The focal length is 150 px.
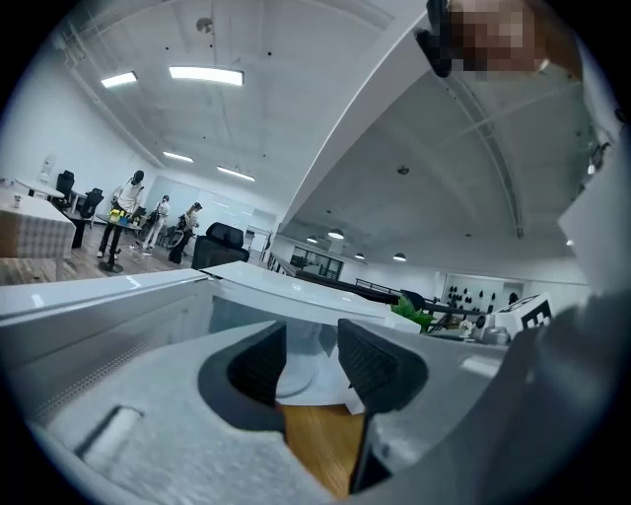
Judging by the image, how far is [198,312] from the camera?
6.66 inches

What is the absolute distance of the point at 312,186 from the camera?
2.118 m

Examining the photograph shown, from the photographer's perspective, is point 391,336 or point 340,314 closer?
point 391,336

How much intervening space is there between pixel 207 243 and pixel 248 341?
1.412 m

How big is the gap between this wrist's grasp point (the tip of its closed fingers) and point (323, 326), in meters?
0.382

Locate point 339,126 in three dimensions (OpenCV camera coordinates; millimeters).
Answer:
(194, -984, 977)

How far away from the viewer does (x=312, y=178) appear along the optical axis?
6.158 feet

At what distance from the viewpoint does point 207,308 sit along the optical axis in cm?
19.3

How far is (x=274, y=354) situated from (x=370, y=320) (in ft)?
0.763

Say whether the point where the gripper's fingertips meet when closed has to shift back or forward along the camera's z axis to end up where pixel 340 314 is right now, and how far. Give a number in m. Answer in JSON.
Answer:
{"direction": "forward", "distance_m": 0.144}

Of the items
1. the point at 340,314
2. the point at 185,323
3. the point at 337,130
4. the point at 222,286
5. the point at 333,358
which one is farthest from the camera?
the point at 337,130

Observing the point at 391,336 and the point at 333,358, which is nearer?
the point at 391,336

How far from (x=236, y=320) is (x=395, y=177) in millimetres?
2859

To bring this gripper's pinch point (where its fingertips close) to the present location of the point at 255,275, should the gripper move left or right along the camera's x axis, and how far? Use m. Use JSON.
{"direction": "left", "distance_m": 0.133}

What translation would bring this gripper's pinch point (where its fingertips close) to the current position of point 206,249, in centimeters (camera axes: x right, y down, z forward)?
(-95.8, -6.5, 102.7)

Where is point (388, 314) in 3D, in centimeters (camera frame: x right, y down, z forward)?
(16.0, 13.9, 29.0)

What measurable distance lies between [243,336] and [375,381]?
7.3 cm

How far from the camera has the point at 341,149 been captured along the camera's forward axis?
1234 millimetres

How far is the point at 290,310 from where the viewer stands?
0.229 metres

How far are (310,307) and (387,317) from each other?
0.166 metres

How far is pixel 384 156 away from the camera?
191.5cm

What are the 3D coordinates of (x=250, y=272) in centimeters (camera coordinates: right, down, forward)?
(-14.3, 5.0, 31.5)

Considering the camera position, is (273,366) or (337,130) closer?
(273,366)

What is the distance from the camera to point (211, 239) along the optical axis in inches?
45.71

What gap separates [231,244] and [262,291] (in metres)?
1.224

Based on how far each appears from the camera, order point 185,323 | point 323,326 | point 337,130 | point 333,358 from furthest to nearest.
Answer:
point 337,130, point 323,326, point 333,358, point 185,323

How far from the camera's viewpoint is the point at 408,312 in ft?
1.400
